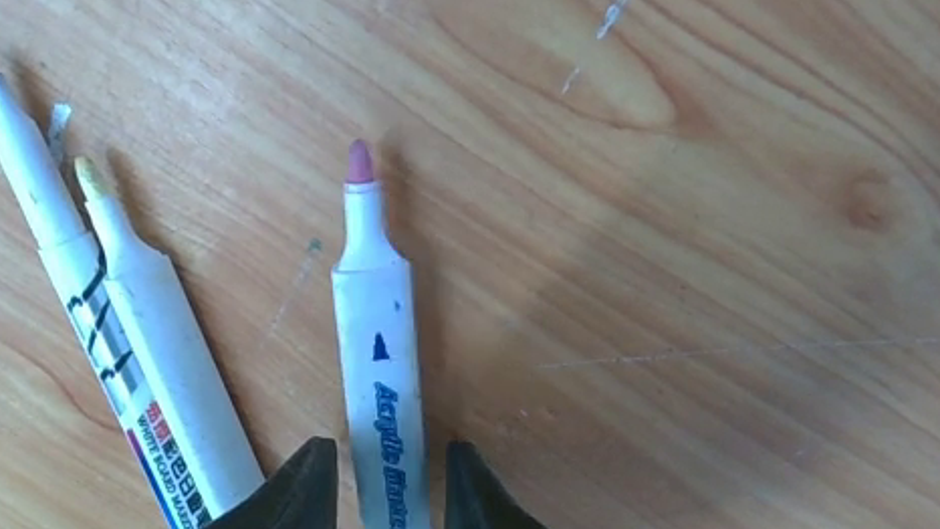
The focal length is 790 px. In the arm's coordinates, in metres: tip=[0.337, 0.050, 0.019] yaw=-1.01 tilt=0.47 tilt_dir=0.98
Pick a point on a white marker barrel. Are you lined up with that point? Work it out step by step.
White marker barrel: at (386, 402)
Where the gripper would land: (389, 461)
Error right in the picture ≈ 0.001 m
Error up in the picture ≈ 0.015 m
Picture right, in the arm's axes = (cos(yaw), sin(yaw)) = (cos(-1.01), sin(-1.01)) = (0.532, -0.847)
Picture up, in the arm's axes = (-sin(yaw), cos(yaw)) = (0.847, 0.532)
Move = error right × picture right + error up × picture up = 0.001 × (0.532, -0.847) + 0.015 × (0.847, 0.532) = (0.013, 0.007) m
Target = tip + move = (0.337, 0.050) + (0.013, 0.007) = (0.350, 0.057) m
Distance to move = √(0.013² + 0.007²) = 0.015 m
Lined up (within 0.02 m)? 0.015 < 0.02, so yes
